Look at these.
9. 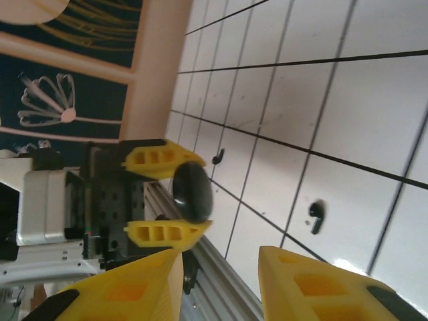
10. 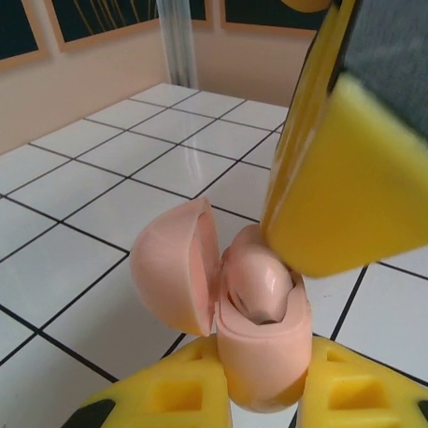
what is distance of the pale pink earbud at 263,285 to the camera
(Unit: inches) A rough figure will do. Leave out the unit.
3

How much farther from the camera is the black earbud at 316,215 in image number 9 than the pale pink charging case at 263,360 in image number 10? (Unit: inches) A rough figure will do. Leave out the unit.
8

